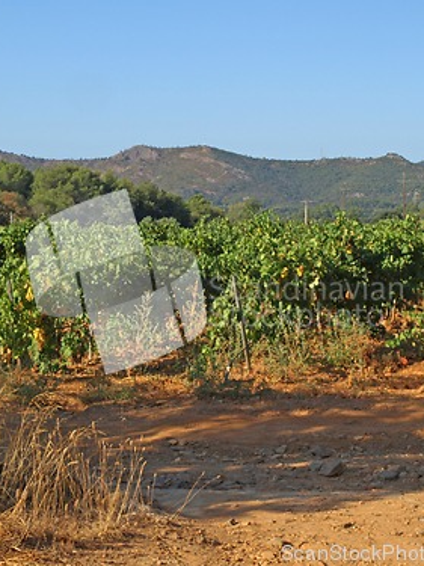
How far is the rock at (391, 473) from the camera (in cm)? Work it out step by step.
Edge pixels: (376, 476), (403, 471)
Physical size ≈ 18.2 cm
Size in the image = √((403 - 376)² + (476 - 471)²) = 27 px
Focal length ≈ 1020 px
Distance from the camera = focal length × physical size / size in the image = 1020 × 18.2 / 27 = 687.6 cm
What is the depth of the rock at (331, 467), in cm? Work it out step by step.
Edge pixels: (318, 471), (345, 467)
Physical size ≈ 18.5 cm
Size in the image = √((345 - 318)² + (471 - 467)²) = 27 px
Distance from the camera = focal length × physical size / size in the image = 1020 × 18.5 / 27 = 698.9 cm
